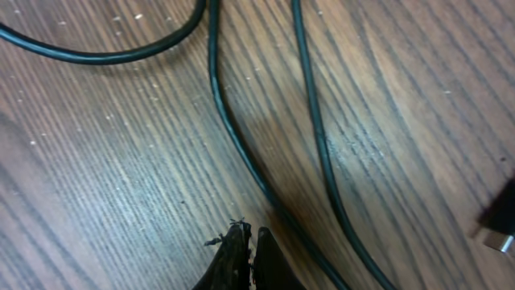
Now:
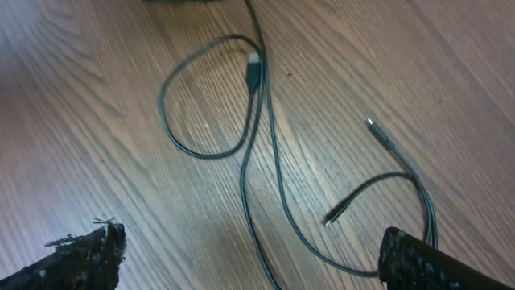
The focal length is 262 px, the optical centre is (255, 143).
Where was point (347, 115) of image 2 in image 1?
out of view
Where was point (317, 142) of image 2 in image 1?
[418, 44]
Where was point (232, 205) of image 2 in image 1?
[205, 202]
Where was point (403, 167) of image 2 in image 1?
out of view
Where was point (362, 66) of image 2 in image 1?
out of view
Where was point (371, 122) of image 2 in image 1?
out of view
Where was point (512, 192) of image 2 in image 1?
out of view
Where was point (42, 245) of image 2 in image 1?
out of view
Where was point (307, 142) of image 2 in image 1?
[392, 45]
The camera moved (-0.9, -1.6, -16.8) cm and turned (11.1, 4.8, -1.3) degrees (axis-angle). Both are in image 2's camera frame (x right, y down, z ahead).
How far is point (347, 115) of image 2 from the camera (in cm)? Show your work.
Same point in image 1: out of view, so can't triangulate
Depth ~ 29.2 cm
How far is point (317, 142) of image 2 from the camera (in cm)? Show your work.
Same point in image 1: (418, 44)
Lens distortion: small
With the camera's turn undone = (418, 44) rotated by (-11.1, -4.8, 1.3) degrees = (383, 105)
Disparity in x = 383 - 317 = 66 px
Pixels from centre = 383 - 255 = 128 px
Depth = (focal length * move right - pixels from centre * move ahead) / disparity = (262 * (-0.9) - 128 * (-16.8)) / 66 = (-235.8 - (-2150.4)) / 66 = 1914.6 / 66 = 29.0 cm
